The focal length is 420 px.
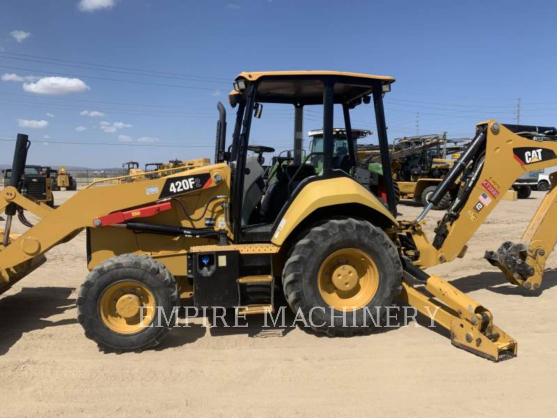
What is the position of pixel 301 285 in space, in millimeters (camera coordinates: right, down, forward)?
(233, 761, 4164)

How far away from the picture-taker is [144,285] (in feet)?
13.0

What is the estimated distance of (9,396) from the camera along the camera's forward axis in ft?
10.6

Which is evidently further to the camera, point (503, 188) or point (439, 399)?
point (503, 188)

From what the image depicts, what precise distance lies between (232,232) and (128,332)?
140 centimetres

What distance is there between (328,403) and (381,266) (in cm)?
160

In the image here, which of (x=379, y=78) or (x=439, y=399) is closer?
(x=439, y=399)

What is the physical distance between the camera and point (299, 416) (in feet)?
9.83

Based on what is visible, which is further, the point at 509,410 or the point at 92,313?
the point at 92,313

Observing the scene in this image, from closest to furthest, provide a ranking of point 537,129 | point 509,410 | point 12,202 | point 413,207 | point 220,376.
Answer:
point 509,410 → point 220,376 → point 12,202 → point 537,129 → point 413,207

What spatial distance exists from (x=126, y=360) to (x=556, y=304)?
5076 millimetres

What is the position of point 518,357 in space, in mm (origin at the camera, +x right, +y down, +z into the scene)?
(2184, 1352, 3811)

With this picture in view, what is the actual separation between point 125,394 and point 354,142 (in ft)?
12.6

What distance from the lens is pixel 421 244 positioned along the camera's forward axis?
4.95 metres

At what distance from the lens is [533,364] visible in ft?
12.1

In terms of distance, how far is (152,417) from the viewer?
2.99m

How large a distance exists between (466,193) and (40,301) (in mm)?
5502

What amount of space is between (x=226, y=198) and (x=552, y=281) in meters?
5.07

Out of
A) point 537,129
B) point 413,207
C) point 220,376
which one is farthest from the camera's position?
point 413,207

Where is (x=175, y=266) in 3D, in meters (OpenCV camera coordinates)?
(-1.09, 0.61, 4.42)

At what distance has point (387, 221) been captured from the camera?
4.58m

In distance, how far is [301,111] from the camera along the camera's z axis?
5215 millimetres

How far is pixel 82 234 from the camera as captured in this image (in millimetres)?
10797
